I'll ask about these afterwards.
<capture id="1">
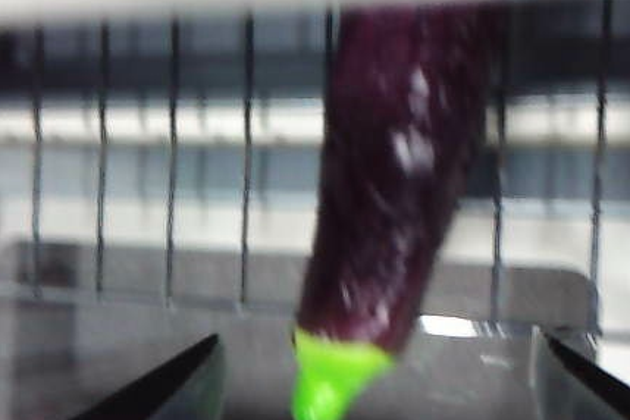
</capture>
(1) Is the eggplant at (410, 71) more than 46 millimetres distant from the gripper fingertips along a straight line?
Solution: yep
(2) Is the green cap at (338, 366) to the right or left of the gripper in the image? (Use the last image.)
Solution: left
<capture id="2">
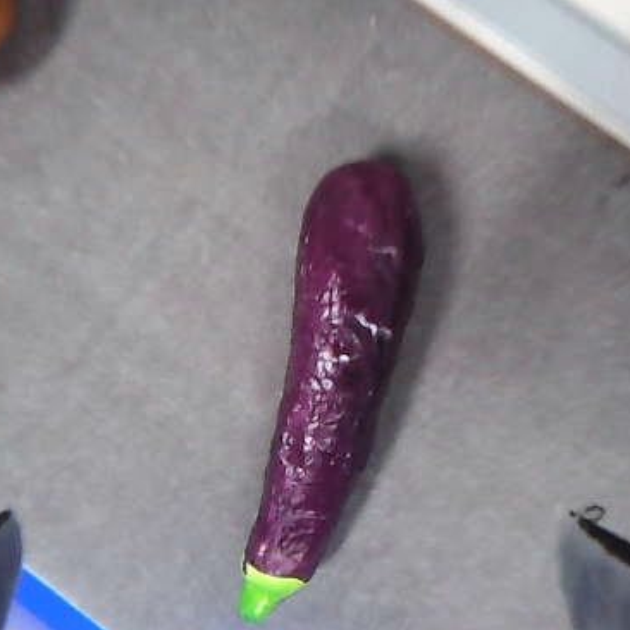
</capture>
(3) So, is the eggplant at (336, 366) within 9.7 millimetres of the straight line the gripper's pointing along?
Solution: nope
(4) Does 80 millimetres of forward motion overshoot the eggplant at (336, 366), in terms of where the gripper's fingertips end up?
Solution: nope
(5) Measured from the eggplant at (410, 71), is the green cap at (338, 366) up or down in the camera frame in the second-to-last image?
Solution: down
